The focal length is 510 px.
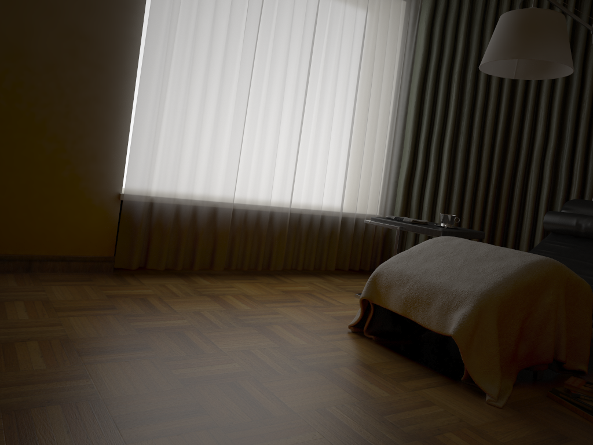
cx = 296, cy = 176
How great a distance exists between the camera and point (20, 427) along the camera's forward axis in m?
1.31

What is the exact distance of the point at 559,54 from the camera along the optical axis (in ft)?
8.00

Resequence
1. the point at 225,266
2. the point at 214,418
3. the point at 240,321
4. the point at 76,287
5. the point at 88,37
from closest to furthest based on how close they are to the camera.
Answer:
the point at 214,418
the point at 240,321
the point at 76,287
the point at 88,37
the point at 225,266

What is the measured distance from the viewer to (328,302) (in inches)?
119

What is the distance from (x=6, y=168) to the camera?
8.92ft

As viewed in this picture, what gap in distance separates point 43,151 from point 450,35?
3.02 m

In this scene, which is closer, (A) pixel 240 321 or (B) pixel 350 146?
(A) pixel 240 321

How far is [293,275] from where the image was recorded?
367cm

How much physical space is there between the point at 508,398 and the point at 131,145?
7.52 feet

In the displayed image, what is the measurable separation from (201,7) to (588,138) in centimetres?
299

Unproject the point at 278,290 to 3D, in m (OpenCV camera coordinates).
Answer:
(-0.11, 0.70, 3.15)

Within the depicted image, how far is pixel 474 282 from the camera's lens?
6.72 ft

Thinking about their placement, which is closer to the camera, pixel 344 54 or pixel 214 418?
pixel 214 418

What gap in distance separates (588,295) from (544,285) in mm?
374

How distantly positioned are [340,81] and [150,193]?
1.62 m

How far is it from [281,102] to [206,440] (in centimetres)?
245

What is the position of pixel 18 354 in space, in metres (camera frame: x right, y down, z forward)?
(-0.95, 0.61, 1.74)

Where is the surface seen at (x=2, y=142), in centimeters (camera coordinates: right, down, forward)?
(-155, -18, 270)

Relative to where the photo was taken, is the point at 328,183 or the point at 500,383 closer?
the point at 500,383

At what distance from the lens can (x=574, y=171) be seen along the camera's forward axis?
12.6 feet

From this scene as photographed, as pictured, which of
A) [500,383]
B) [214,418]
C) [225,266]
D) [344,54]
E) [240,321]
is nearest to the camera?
[214,418]

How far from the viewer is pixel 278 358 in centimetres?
202

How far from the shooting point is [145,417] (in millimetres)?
1435
